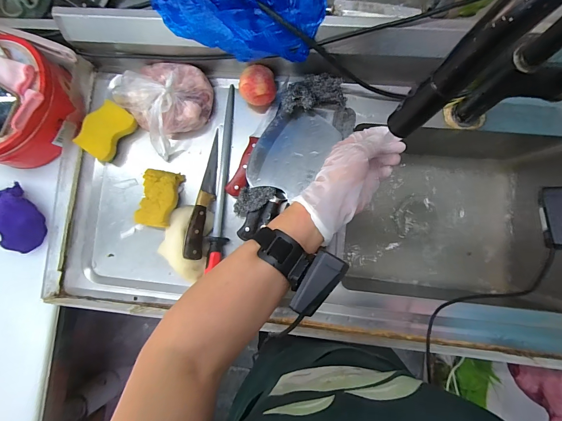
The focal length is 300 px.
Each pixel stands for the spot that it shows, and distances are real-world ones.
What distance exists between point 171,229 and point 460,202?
649 millimetres

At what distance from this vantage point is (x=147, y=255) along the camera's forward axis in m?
0.57

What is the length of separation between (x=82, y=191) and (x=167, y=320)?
439 millimetres

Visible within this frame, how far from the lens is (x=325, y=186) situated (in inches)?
12.93

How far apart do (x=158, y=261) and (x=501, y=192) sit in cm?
78.6

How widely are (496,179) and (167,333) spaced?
780mm

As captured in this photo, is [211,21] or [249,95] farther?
[249,95]

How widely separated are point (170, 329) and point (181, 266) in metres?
0.27

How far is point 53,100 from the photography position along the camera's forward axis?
0.52 meters

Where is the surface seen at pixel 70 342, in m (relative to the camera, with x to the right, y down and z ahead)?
(-0.452, 0.282, 0.633)

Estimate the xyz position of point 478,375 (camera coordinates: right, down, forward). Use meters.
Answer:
(0.619, 0.517, 0.923)

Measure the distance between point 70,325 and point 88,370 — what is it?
5.99 inches

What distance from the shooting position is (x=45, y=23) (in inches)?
21.69

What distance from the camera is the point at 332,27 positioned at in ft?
1.47

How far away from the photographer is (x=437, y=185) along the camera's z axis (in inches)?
28.07

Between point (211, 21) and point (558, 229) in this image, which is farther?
point (211, 21)

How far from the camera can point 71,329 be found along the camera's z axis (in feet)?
2.08

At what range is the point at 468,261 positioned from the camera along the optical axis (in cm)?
68.6

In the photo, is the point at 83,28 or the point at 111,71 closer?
the point at 83,28

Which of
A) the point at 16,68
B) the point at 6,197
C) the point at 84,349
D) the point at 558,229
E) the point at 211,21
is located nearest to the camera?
the point at 558,229

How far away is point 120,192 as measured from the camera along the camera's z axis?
568 millimetres

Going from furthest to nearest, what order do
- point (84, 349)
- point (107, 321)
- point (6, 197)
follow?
point (107, 321) > point (84, 349) > point (6, 197)

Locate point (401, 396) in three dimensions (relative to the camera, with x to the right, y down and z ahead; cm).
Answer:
(9.2, 14.2, 22.4)
